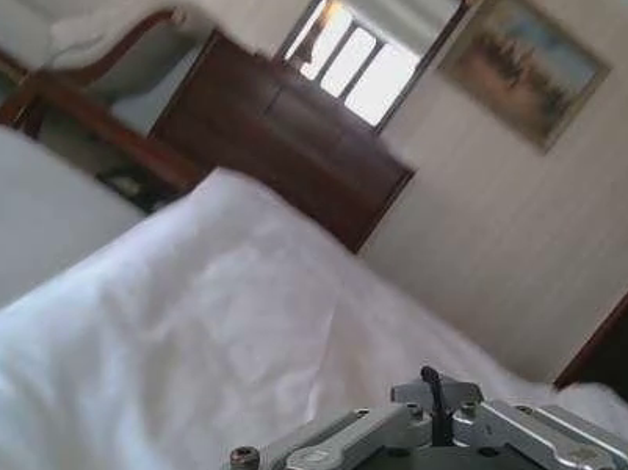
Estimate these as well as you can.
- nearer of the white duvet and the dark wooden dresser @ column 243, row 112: the white duvet
